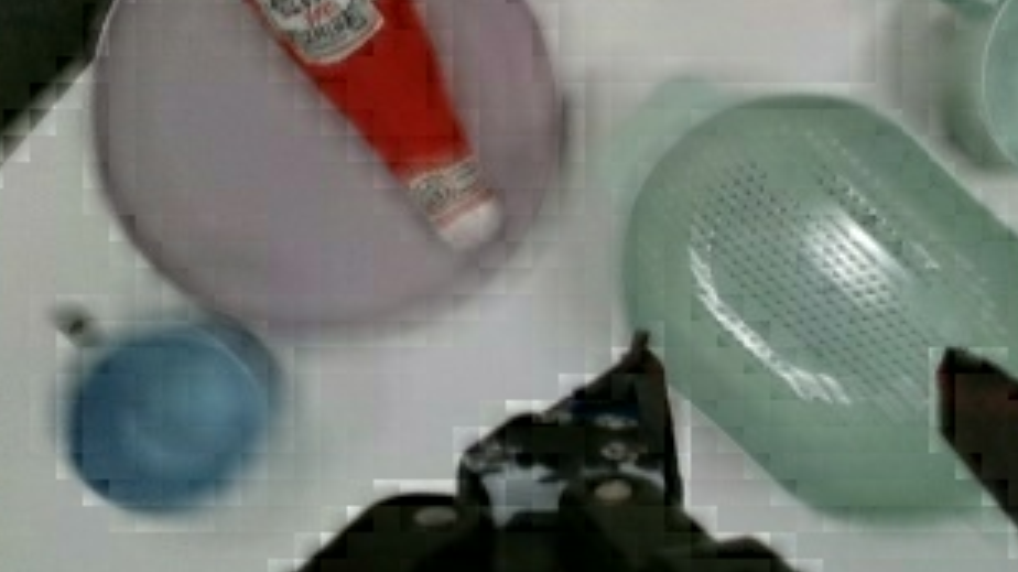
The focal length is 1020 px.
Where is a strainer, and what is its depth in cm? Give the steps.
Pixel: (841, 279)
Edges: (729, 435), (958, 182)
Span in the image = sqrt((958 - 729)^2 + (435 - 182)^2) = 341 px
Physical span ≈ 18.7 cm
Depth = focal length * physical span / span in the image = 1020 * 18.7 / 341 = 55.9 cm
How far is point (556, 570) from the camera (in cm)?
10.4
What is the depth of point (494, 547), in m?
0.106
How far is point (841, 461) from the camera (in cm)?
54.8
